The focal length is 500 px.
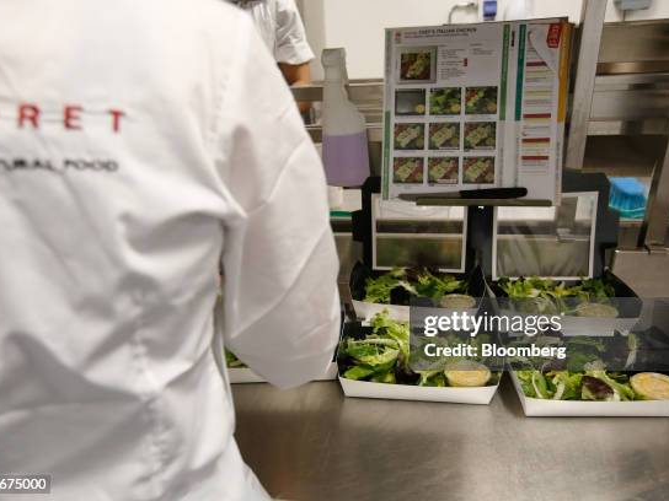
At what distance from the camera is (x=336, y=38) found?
3.48 m

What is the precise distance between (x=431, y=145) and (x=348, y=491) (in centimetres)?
66

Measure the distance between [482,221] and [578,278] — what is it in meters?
0.25

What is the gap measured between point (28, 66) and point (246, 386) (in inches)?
28.5

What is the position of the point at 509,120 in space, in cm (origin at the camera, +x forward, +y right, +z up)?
(99, 35, 26)

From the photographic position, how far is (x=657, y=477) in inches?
30.3

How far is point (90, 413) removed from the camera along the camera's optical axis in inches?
20.5

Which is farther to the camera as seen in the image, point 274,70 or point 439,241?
point 439,241

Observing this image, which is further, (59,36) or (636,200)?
(636,200)

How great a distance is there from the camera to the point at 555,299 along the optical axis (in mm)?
1057

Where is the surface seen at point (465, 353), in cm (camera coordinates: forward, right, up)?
(96, 25, -20)

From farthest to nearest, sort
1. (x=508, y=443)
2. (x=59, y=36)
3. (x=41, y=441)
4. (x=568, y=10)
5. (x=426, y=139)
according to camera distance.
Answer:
(x=568, y=10) > (x=426, y=139) > (x=508, y=443) > (x=41, y=441) > (x=59, y=36)

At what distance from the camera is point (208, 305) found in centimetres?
55

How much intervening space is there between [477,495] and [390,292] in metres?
0.46

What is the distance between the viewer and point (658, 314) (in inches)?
40.3

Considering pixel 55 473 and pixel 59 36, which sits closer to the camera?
pixel 59 36

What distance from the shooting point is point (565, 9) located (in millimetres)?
3213

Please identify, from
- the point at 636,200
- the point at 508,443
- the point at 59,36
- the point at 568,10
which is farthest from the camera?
the point at 568,10

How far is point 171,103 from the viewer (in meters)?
0.45

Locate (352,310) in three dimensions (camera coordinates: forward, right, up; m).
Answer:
(1.12, 0.04, -0.13)

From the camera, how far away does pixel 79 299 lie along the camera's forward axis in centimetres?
48

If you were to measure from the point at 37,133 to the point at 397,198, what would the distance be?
74 centimetres

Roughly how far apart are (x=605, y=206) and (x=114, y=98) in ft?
3.26
